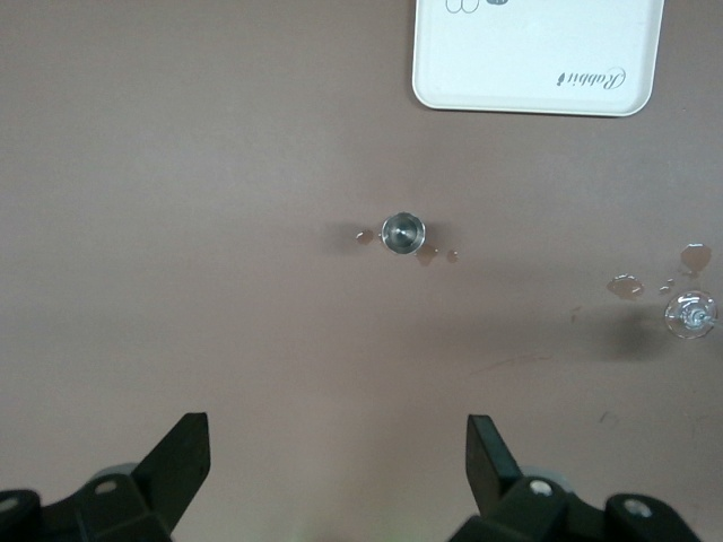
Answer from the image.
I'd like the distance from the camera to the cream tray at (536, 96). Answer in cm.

~56.9 centimetres.

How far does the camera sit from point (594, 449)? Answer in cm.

~64.5 centimetres.

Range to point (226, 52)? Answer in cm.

~57.1 centimetres.

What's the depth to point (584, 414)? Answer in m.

~0.637 metres.

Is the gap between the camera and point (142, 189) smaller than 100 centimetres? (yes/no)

Yes.

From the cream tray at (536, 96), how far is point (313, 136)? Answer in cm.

~29.7 centimetres.

